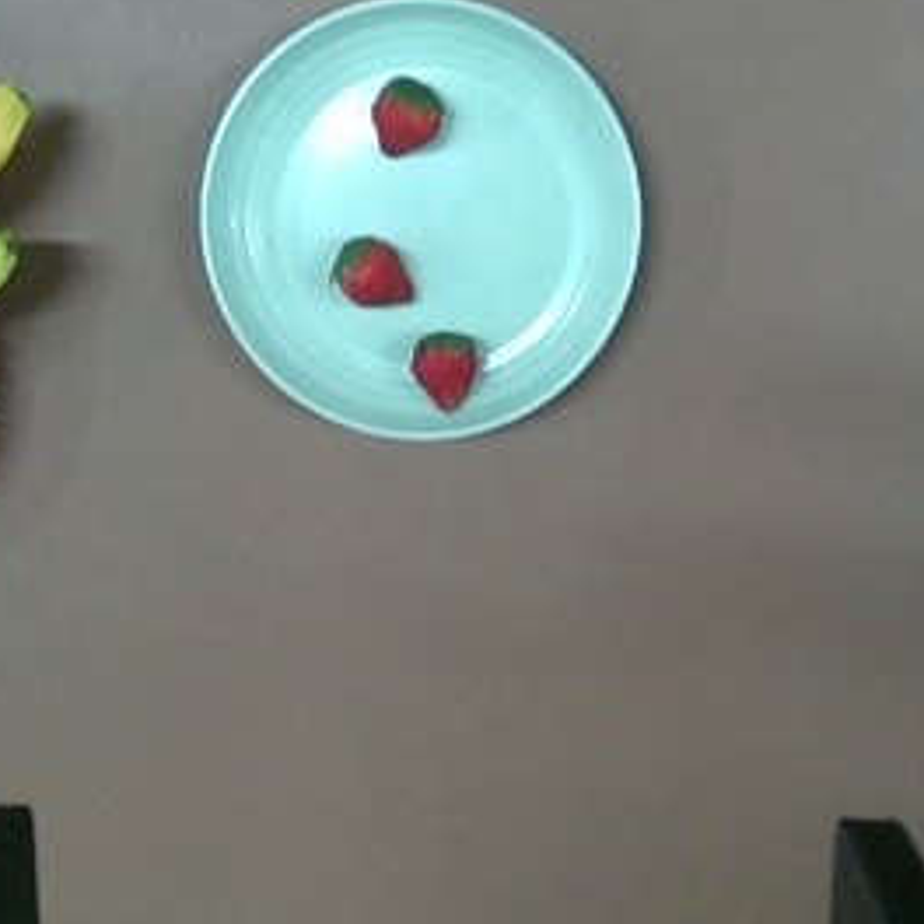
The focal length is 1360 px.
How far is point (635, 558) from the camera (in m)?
0.66
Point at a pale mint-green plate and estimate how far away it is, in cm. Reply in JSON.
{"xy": [516, 218], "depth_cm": 62.8}
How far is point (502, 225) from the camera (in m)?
0.63
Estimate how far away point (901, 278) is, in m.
0.64
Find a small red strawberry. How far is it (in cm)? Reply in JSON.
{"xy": [446, 365], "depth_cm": 61.7}
